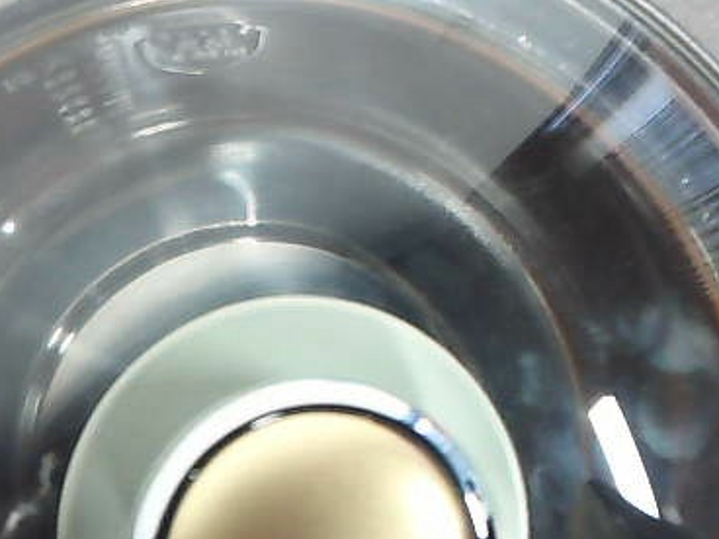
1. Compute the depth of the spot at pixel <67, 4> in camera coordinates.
about 17.2 cm
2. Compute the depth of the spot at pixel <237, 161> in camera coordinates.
about 22.2 cm
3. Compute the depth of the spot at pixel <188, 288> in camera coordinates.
about 23.9 cm
